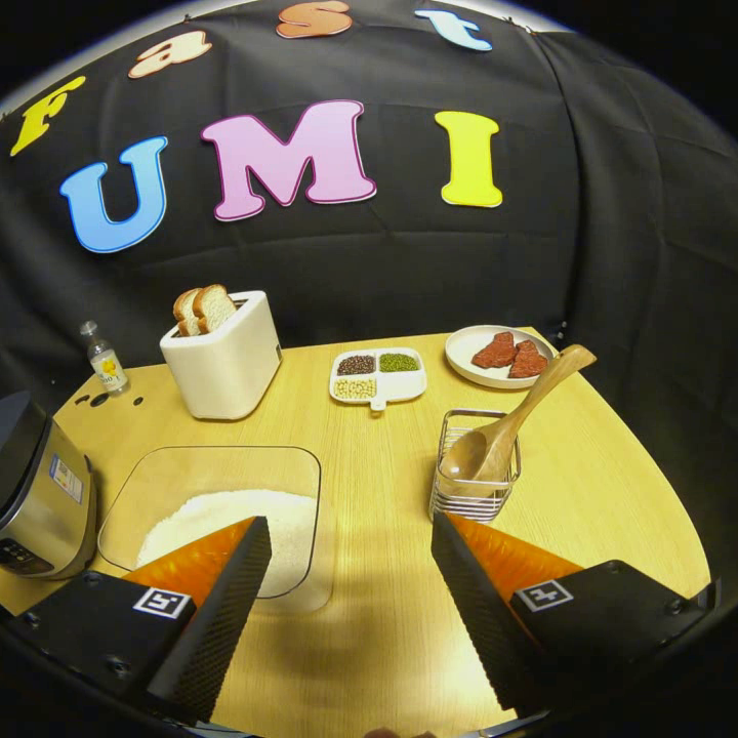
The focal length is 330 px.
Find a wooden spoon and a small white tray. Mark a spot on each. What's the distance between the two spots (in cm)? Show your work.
Wooden spoon: at (479, 454), depth ≈ 27.8 cm
Small white tray: at (401, 385), depth ≈ 51.7 cm
Difference across the image ≈ 7.4 cm
Depth difference = 51.7 − 27.8 = 23.9 cm
Straight-line distance = √(difference across the image² + depth difference²) = √(7.4² + 23.9²) = 25.0 cm
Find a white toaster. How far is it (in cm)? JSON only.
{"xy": [223, 362], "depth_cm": 45.2}
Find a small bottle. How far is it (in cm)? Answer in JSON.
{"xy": [105, 362], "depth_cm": 58.0}
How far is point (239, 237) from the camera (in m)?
0.637
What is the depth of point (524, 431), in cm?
40.1
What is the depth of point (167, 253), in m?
0.632
